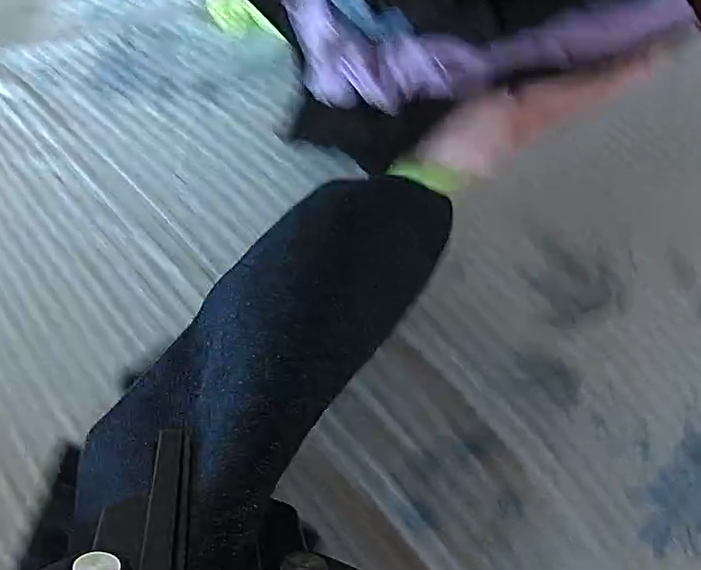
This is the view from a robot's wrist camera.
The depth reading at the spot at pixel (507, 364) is 0.251 m.
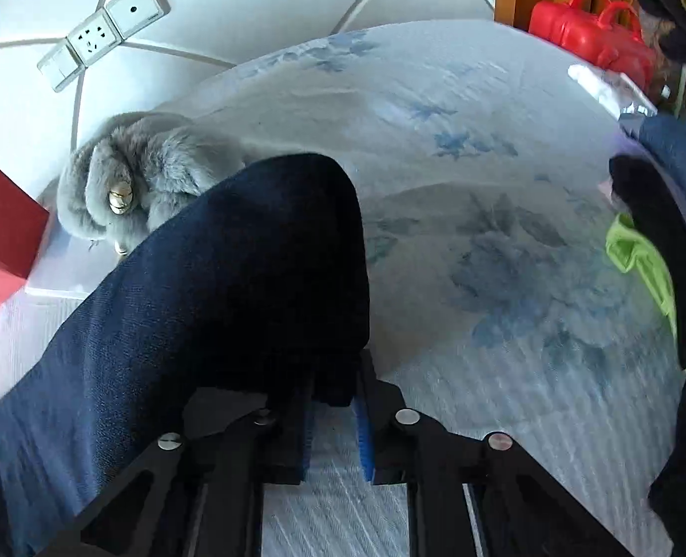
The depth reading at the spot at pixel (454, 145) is 0.178 m.
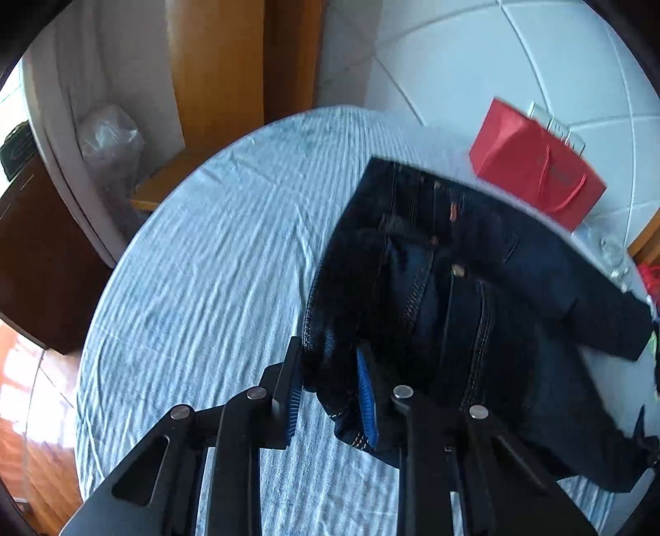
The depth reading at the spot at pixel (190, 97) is 0.483 m.
